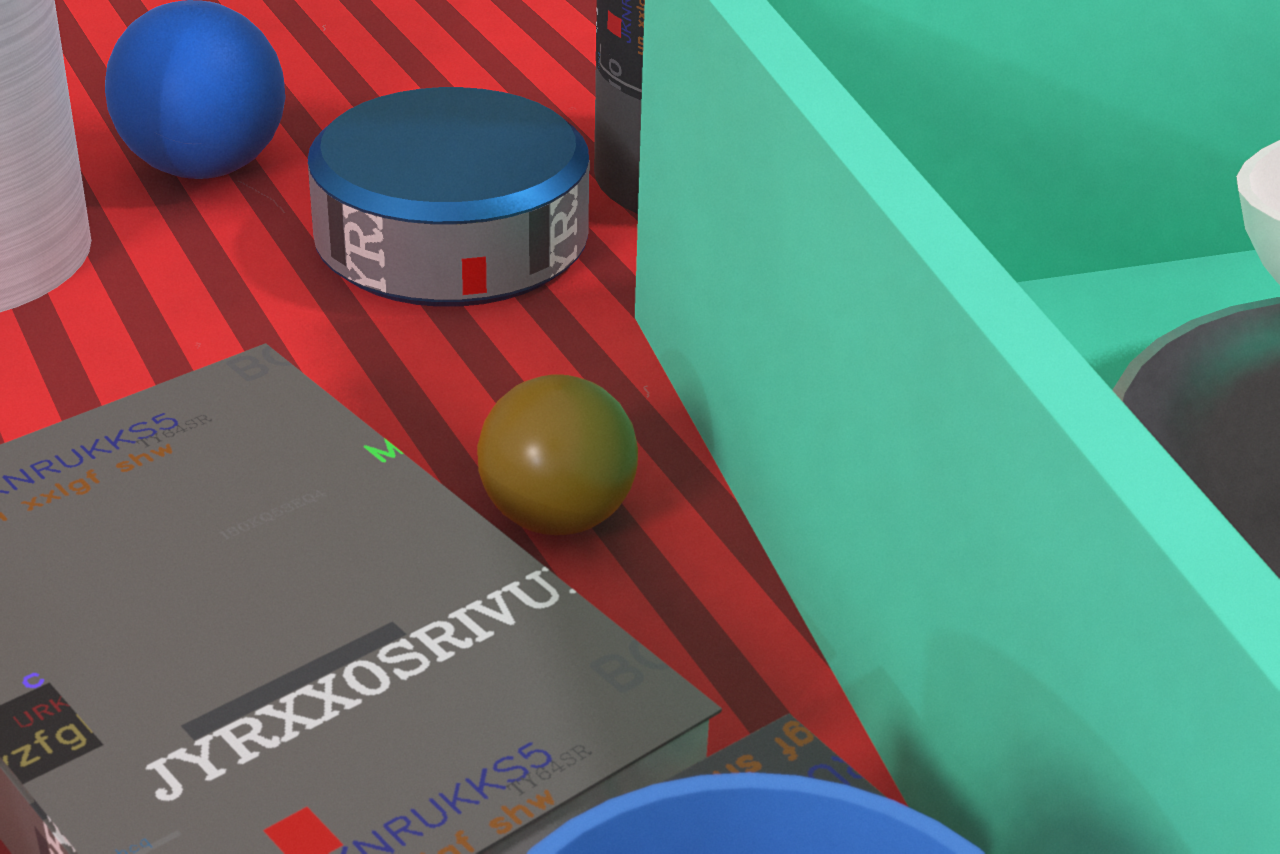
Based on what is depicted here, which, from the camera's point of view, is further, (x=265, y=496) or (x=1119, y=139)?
(x=1119, y=139)

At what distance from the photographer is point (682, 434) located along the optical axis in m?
0.523

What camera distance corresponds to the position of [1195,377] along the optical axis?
0.496m

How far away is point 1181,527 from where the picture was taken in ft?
0.977

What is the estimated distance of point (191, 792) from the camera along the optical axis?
1.213 feet

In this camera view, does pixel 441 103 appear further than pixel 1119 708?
Yes

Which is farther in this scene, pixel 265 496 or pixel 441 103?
pixel 441 103

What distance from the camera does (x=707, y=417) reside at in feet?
1.687

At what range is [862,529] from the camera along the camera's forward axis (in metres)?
0.415

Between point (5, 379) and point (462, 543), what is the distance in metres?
0.174

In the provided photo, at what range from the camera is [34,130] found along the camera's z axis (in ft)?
1.798

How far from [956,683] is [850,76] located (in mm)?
212

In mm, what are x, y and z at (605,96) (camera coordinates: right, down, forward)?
(-11, -105, 616)

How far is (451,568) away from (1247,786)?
7.78 inches

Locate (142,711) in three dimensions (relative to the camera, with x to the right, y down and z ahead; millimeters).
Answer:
(-100, 57, 387)

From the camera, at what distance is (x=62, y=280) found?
22.75 inches

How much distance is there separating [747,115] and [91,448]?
17.4 cm
